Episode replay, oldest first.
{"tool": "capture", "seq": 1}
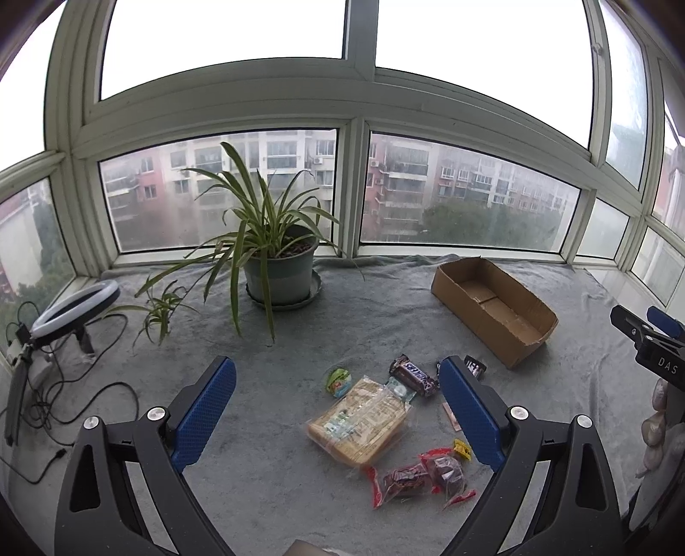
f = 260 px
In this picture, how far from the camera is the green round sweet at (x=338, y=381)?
33.8 centimeters.
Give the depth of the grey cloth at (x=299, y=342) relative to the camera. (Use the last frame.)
41.4 centimeters.
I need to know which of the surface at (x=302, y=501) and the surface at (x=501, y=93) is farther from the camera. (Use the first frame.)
The surface at (x=501, y=93).
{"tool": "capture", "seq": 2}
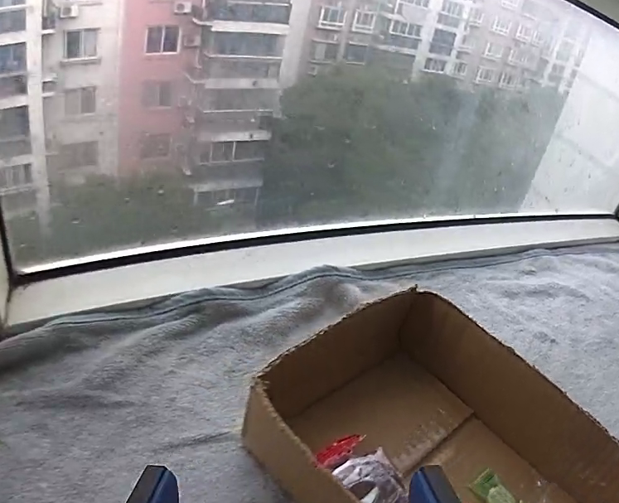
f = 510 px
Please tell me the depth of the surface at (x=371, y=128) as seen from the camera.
43.4 centimeters.
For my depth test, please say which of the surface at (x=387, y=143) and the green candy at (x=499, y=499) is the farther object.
The surface at (x=387, y=143).
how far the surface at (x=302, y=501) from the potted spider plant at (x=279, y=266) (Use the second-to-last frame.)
33.4 centimeters.
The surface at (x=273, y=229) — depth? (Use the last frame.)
45.2 centimeters.
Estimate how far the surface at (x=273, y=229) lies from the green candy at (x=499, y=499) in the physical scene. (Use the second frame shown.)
28.8 centimeters.
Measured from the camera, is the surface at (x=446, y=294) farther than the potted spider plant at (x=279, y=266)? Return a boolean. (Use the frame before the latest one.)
True
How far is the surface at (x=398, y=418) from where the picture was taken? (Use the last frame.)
33.6 centimeters.
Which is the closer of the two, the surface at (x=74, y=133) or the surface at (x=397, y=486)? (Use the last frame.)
The surface at (x=397, y=486).
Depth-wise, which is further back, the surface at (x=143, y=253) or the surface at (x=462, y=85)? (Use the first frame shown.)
The surface at (x=143, y=253).
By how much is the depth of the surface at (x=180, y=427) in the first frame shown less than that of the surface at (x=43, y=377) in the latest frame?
24.3 centimeters.
